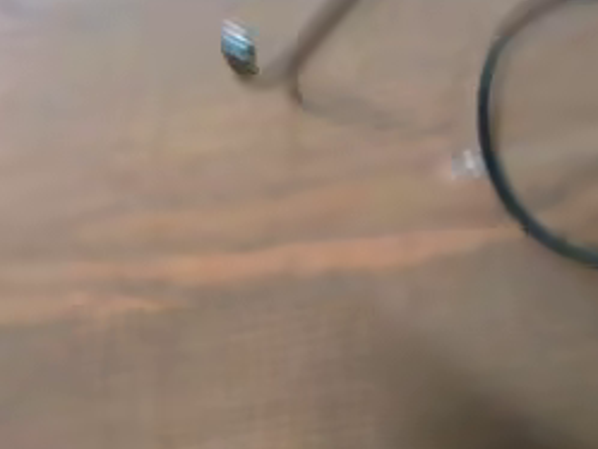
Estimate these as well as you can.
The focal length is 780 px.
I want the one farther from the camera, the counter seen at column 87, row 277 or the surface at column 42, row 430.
The counter seen at column 87, row 277, it's more distant.
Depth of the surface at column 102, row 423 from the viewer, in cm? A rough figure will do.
27 centimeters or so.
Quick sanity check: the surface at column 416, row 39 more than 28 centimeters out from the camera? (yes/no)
yes
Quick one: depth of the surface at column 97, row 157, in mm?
Close to 369 millimeters.
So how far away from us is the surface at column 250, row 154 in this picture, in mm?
About 340 millimeters.
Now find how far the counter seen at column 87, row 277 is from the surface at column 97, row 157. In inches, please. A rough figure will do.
roughly 3 inches
